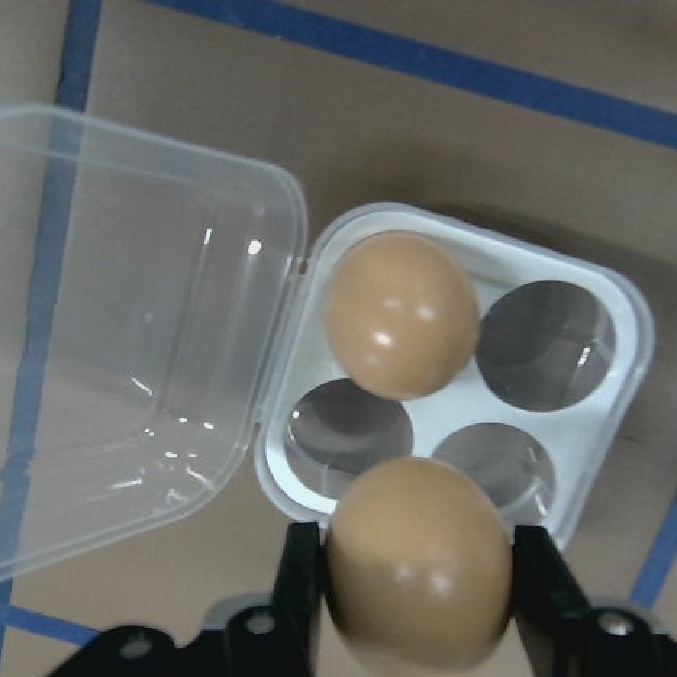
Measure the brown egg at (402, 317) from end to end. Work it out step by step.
True size ≈ 4.2 cm
Edges: (343, 258), (457, 372)
Apparent size = √((457 - 343)² + (372 - 258)²) = 161 px
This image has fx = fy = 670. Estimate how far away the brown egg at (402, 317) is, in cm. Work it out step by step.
Depth = focal length × true size / apparent size = 670 × 4.2 / 161 = 17.5 cm
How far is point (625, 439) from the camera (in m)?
0.234
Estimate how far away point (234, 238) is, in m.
0.223
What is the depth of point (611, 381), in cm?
20.2
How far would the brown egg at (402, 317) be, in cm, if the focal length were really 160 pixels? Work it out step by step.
Depth = focal length × true size / apparent size = 160 × 4.2 / 161 = 4.2 cm
